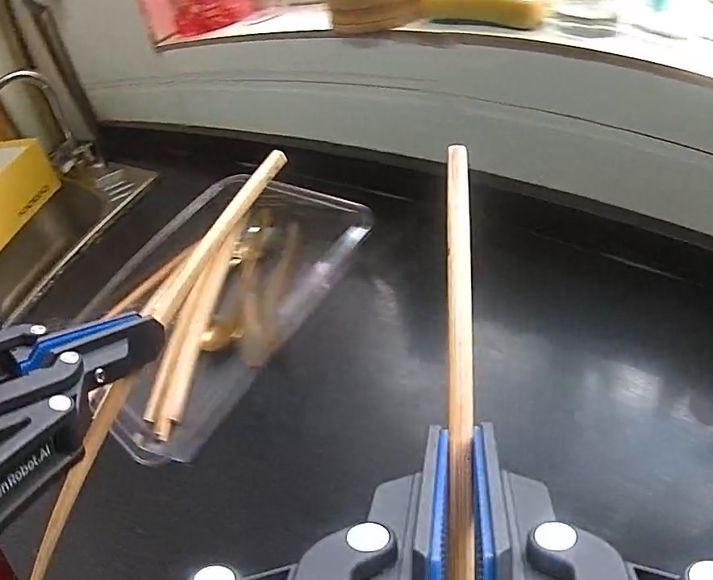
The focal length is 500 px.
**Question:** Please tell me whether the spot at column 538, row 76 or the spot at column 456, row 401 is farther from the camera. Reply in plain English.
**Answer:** The spot at column 538, row 76, it's more distant.

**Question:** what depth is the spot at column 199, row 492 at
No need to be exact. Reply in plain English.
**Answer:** The spot at column 199, row 492 sits about 0.32 meters away.

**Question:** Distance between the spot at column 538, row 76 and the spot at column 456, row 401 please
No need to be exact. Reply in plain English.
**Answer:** Estimated: 0.30 meters.

